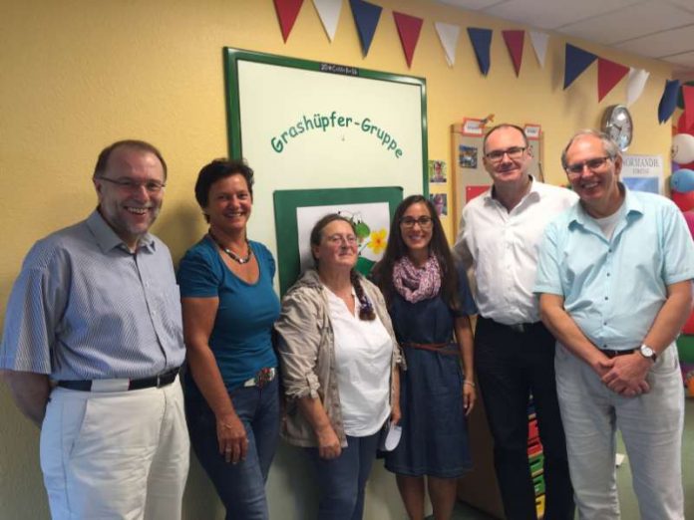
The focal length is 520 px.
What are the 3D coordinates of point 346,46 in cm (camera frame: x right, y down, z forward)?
(0, -89, 214)

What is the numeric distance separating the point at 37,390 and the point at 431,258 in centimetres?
138

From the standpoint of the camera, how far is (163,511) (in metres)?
1.43

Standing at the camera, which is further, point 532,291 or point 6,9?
point 532,291

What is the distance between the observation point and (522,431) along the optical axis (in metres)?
2.00

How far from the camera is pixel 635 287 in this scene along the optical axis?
162 centimetres

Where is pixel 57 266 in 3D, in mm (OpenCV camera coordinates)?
(-681, 15, 1215)

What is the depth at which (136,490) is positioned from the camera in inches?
50.9

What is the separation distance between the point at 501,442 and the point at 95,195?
1.69 meters

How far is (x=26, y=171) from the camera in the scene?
4.75ft

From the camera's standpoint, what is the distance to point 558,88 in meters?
3.10

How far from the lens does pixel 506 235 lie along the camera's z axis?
1.96 meters

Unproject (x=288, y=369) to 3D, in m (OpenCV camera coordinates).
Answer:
(-0.19, 0.36, 1.72)

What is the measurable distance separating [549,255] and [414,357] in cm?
62

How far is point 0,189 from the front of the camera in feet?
4.64

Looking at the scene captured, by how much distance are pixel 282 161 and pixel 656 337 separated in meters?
1.39

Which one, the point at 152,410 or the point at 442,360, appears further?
the point at 442,360

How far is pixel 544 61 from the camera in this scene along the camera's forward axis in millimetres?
3016

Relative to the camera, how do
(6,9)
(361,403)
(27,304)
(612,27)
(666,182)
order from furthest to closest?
(666,182), (612,27), (361,403), (6,9), (27,304)

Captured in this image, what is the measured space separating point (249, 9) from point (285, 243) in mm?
854

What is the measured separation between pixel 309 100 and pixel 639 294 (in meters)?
1.35

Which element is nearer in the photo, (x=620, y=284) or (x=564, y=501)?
(x=620, y=284)

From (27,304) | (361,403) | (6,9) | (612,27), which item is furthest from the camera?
(612,27)
